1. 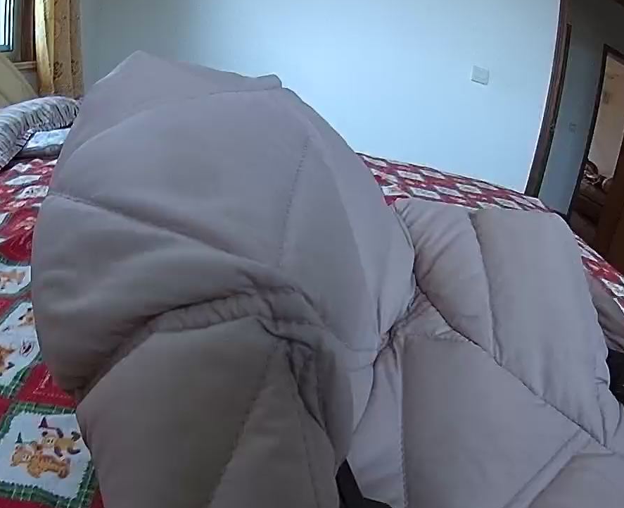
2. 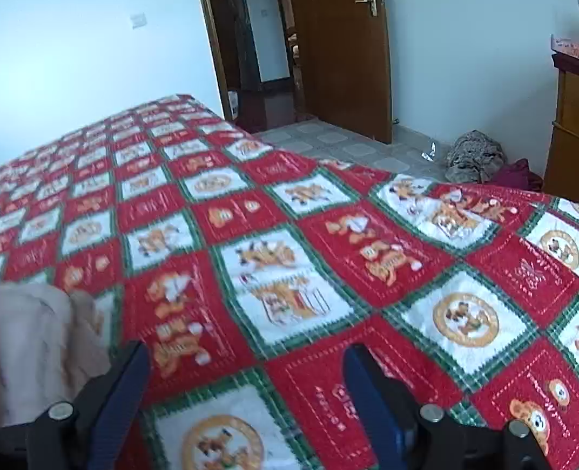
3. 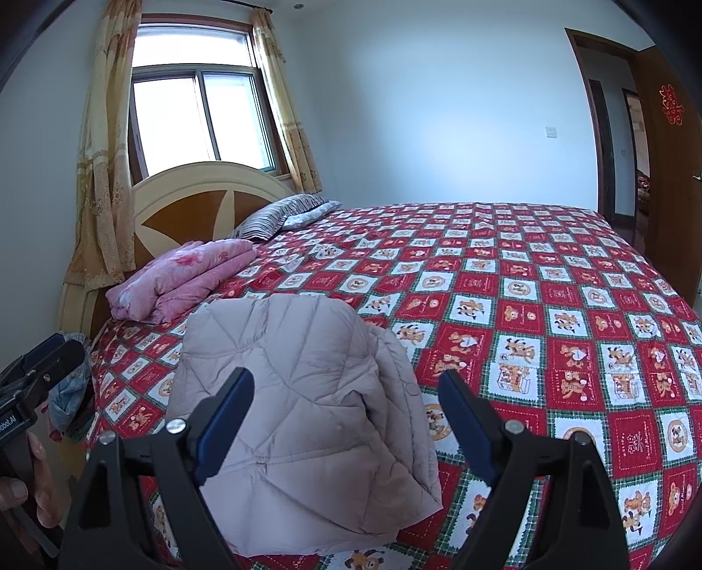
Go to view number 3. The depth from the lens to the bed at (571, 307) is 14.9 inches.
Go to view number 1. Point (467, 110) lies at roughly 87.2 inches from the camera.
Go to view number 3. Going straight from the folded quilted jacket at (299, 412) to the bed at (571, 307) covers 20.1 inches.
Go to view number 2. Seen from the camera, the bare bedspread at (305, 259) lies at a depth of 12.1 inches.
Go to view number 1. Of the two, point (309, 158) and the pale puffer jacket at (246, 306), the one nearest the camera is the pale puffer jacket at (246, 306).
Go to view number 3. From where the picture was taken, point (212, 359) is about 11.4 inches away.
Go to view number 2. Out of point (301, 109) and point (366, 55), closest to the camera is point (366, 55).
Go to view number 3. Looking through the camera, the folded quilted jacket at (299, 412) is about 8.0 inches away.
